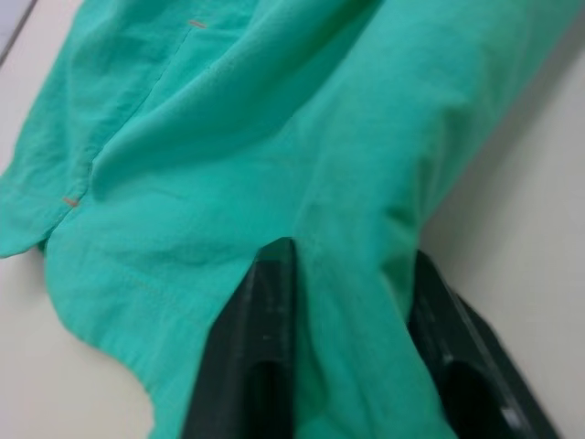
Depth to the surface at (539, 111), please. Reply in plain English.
3.3 inches or so.

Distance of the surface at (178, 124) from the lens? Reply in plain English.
4.9 inches.

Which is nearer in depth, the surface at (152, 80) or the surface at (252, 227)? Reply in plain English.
The nearer one is the surface at (252, 227).

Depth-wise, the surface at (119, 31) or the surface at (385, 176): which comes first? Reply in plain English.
It's the surface at (385, 176).

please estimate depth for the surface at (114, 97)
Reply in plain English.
6.6 inches or so.

